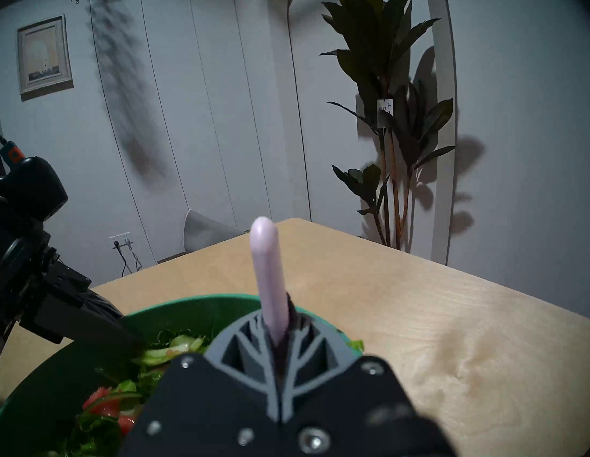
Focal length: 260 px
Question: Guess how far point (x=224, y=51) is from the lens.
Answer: 2.10 meters

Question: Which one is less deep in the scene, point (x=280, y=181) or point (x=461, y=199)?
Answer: point (x=461, y=199)

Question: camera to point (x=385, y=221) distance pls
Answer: 1.42 meters

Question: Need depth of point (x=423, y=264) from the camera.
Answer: 0.36 meters

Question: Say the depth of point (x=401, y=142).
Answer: 1.19 meters

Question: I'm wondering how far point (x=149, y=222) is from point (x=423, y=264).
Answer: 2.20 meters

